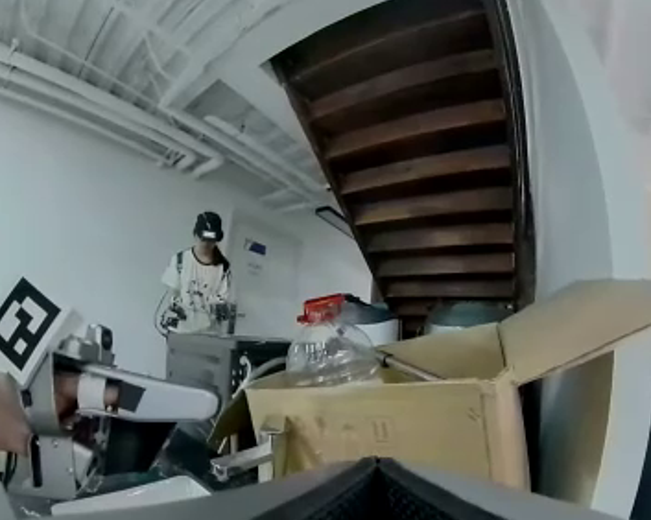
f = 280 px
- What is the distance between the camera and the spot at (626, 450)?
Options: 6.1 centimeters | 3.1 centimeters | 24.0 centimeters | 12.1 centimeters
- 24.0 centimeters
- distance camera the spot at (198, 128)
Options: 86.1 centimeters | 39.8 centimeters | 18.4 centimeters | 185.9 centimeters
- 185.9 centimeters
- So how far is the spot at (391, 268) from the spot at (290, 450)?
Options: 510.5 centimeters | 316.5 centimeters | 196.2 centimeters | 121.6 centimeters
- 196.2 centimeters
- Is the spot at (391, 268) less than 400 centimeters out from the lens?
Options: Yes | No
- Yes
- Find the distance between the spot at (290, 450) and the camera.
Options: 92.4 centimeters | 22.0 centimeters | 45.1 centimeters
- 45.1 centimeters
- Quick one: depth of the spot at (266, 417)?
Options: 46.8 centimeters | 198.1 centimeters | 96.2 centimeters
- 46.8 centimeters
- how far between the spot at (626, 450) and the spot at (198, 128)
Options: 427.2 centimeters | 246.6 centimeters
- 246.6 centimeters
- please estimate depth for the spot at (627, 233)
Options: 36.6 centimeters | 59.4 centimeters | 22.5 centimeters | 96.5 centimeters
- 36.6 centimeters
